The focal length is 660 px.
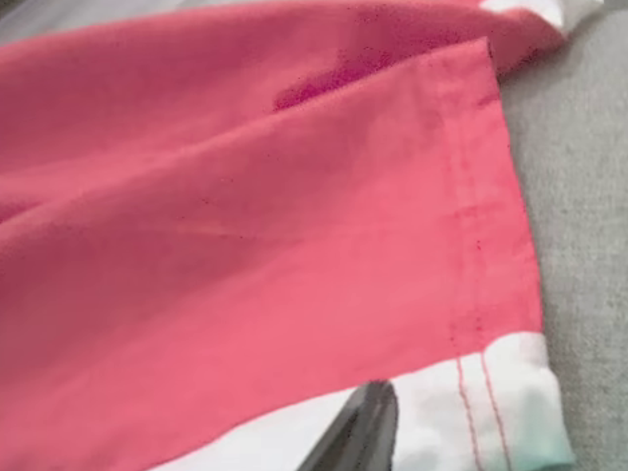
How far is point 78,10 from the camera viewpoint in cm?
213.0

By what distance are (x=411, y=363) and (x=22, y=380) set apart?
102 mm

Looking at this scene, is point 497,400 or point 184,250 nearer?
point 497,400

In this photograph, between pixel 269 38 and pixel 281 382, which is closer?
pixel 281 382

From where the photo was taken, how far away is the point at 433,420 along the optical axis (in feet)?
0.385

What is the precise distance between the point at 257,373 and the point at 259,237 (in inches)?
1.82

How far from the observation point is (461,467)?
11.2 centimetres

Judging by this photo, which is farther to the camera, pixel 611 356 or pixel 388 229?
pixel 388 229

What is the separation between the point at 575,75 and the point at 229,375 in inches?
5.93

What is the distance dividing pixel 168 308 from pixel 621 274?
0.379 ft

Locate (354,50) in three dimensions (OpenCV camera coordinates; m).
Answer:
(0.013, -0.056, 0.216)

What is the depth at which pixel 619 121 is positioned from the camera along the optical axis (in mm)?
186

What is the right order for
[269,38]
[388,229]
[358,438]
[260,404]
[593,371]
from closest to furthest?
[358,438]
[593,371]
[260,404]
[388,229]
[269,38]

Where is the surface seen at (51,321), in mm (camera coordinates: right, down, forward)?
(-64, 23, 190)

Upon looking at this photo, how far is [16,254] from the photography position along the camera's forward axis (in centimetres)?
19.1

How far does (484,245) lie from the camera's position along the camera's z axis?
0.514 ft

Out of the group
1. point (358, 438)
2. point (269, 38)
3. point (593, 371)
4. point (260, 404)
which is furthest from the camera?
point (269, 38)

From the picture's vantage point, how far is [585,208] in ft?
0.528

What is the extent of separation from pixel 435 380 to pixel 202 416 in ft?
0.188

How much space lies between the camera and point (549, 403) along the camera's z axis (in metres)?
0.108

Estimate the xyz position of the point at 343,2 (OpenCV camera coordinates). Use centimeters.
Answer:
(1.0, -6.9, 21.6)

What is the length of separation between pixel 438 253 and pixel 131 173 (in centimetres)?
8.4

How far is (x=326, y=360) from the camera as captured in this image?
0.150 m
